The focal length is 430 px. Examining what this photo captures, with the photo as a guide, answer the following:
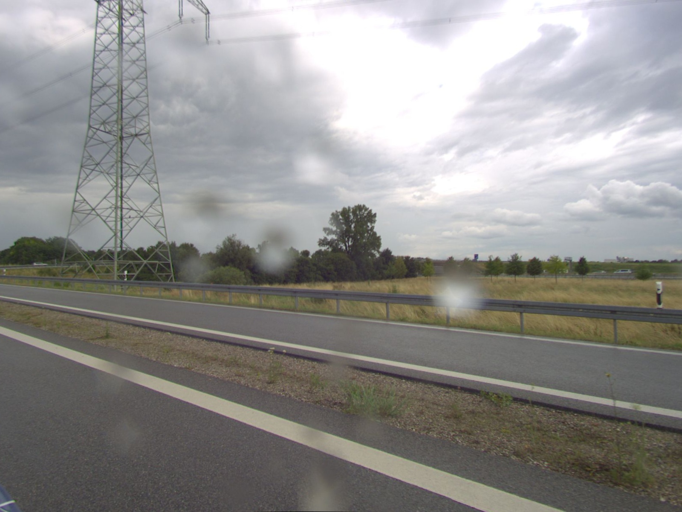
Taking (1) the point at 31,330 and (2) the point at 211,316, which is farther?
(2) the point at 211,316

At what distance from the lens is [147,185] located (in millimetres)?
57614

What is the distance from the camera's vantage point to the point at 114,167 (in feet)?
167

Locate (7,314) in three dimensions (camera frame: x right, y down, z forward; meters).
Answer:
(-10.92, 1.85, 13.11)

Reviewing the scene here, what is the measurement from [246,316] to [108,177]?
47.2 metres

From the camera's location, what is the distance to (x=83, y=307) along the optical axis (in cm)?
1528

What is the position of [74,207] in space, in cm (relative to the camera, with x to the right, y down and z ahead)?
(-3448, -605, 5244)

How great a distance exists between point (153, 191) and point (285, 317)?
2022 inches

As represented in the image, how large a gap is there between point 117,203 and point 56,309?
41.0 m

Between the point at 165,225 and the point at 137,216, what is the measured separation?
4.89 metres

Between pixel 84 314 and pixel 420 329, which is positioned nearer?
pixel 420 329

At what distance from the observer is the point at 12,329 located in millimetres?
9391

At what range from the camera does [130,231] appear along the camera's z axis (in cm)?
5928

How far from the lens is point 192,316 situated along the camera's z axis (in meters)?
12.5

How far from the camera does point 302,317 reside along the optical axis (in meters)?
13.5

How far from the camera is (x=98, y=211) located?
50714 millimetres

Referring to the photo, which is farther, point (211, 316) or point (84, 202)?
point (84, 202)

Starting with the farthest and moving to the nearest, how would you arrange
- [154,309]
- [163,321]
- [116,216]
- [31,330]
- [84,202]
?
[84,202]
[116,216]
[154,309]
[163,321]
[31,330]

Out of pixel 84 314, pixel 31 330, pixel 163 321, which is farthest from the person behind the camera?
pixel 84 314

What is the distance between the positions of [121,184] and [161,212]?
27.6 feet

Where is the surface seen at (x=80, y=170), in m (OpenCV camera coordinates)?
(-33.97, -10.88, 52.89)

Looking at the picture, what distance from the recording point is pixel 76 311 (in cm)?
1346

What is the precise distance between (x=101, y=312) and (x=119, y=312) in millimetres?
644
